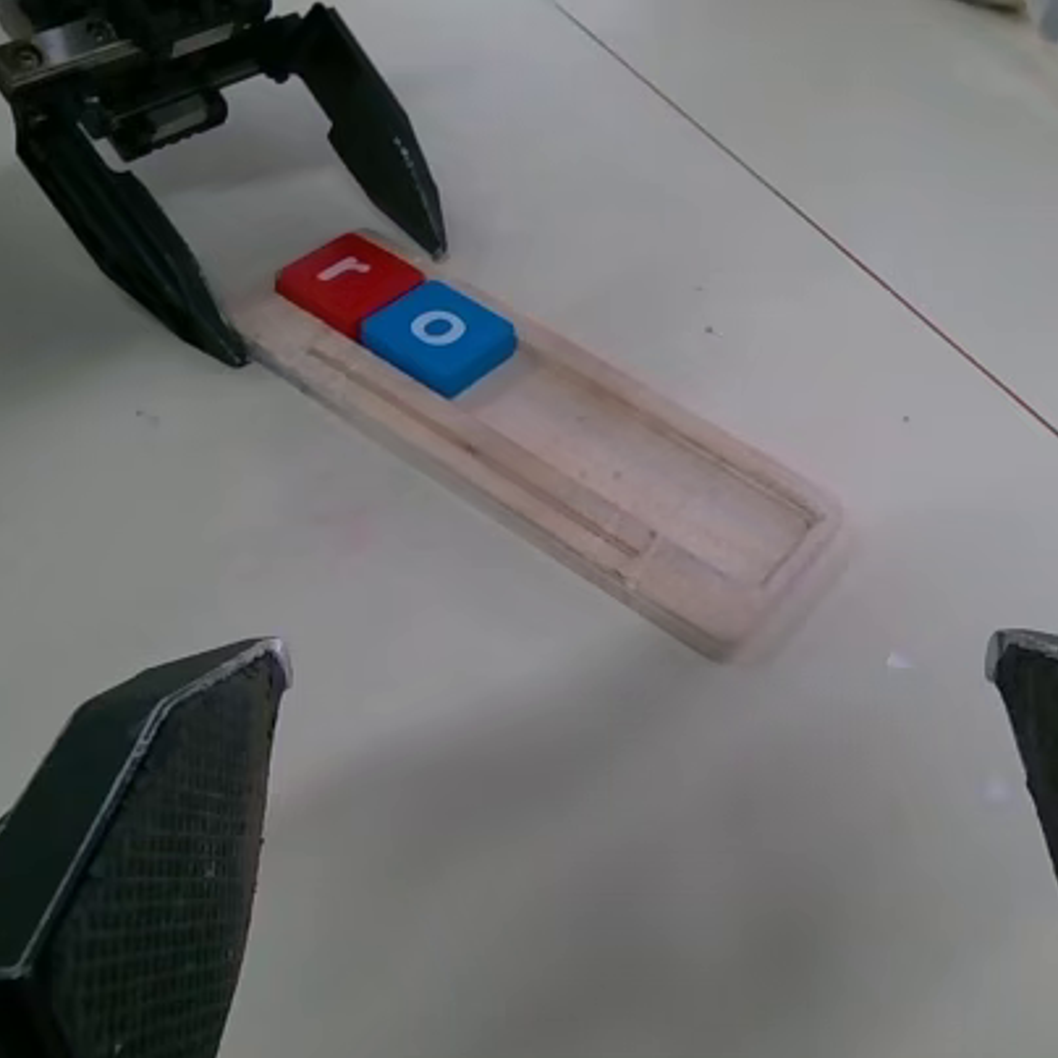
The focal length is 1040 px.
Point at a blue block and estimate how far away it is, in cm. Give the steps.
Position in the image: (436, 336)
Opposite edges: (387, 304), (492, 369)
Size in pixels = √((492 - 387)² + (369 - 304)²) = 123 px
Actual size ≈ 3.4 cm
Depth = focal length × actual size / size in pixels = 1040 × 3.4 / 123 = 28.7 cm
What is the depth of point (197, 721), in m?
0.078
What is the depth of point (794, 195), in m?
0.334
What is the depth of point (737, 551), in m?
0.254
